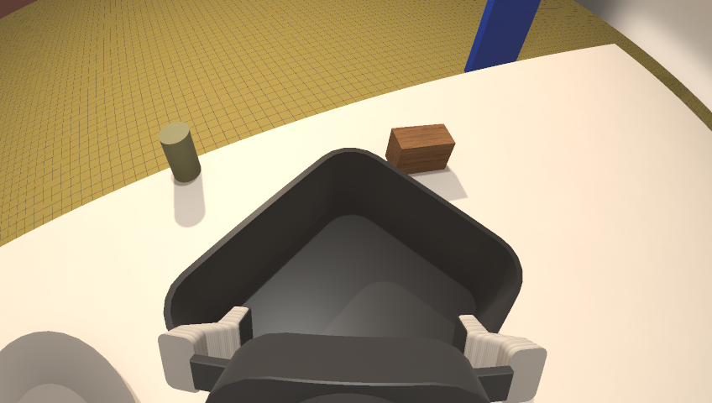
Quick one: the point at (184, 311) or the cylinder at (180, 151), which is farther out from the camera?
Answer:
The cylinder at (180, 151)
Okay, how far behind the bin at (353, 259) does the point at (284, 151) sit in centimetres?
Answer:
About 6.5 centimetres
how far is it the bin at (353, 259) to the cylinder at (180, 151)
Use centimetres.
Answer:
About 17.3 centimetres
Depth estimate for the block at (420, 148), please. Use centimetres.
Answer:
About 32.0 centimetres
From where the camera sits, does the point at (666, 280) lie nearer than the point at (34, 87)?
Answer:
Yes
